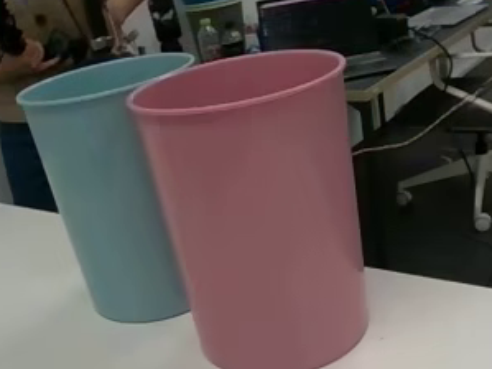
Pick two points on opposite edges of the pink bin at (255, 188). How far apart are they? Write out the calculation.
Actual span ≈ 14.2 cm
Opposite edges: (168, 225), (357, 206)
Span in the image = √((357 − 168)² + (225 − 206)²) = 190 px
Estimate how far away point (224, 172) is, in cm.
43.1
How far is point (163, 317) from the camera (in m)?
0.609
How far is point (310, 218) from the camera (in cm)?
45.6
